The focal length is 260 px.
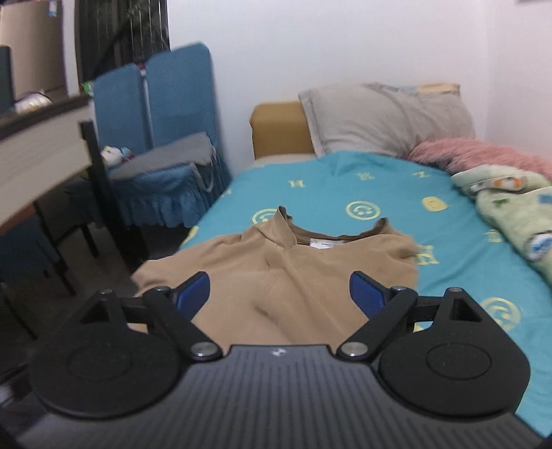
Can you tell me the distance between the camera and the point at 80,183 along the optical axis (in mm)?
874

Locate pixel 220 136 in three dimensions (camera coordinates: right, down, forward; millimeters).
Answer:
(-289, -378, 1173)

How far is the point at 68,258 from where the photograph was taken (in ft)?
3.636

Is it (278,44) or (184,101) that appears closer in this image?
(278,44)

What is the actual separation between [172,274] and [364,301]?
1.192ft

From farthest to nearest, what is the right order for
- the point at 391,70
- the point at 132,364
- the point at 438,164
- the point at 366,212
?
the point at 391,70
the point at 438,164
the point at 366,212
the point at 132,364

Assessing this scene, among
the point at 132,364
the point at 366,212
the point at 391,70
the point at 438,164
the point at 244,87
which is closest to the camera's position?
the point at 132,364

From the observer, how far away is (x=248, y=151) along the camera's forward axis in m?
1.174

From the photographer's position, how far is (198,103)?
106.1 cm

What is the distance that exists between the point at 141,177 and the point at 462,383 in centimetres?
98.6

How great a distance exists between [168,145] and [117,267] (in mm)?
654

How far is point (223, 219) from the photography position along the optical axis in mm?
565

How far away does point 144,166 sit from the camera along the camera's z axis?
0.888 meters

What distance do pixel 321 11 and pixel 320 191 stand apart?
806 millimetres

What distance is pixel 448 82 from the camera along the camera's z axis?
838mm

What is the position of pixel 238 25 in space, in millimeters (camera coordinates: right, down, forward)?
(-183, -831, 889)

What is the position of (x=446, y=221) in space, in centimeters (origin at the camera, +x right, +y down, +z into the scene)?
(36.1, 1.6, 47.5)

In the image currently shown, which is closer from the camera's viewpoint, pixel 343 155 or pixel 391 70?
pixel 343 155

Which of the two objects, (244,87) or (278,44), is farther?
(244,87)

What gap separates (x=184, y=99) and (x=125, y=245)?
724 millimetres

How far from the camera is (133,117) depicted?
1.106 metres

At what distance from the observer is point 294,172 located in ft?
2.480

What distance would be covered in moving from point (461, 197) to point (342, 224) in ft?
1.211
